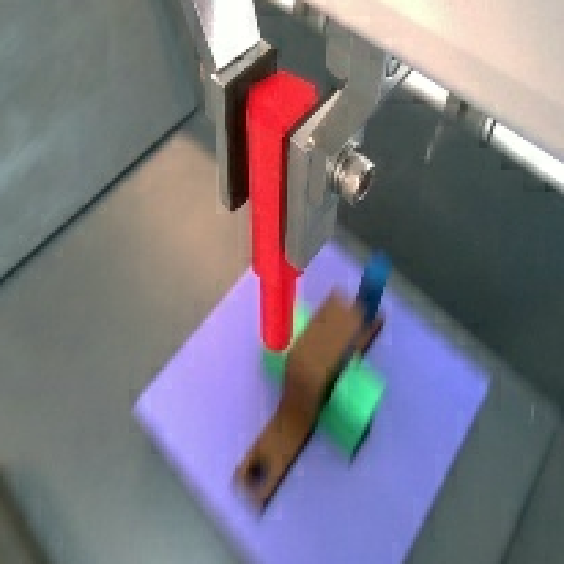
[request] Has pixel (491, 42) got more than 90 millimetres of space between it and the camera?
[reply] no
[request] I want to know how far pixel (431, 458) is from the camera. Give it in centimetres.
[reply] 36.6 centimetres
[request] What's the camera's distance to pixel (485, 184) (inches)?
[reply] 16.0 inches
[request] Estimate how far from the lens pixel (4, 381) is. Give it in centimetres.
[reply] 42.5 centimetres
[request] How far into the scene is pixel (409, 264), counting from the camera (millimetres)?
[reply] 507 millimetres
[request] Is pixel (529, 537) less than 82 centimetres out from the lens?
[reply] yes
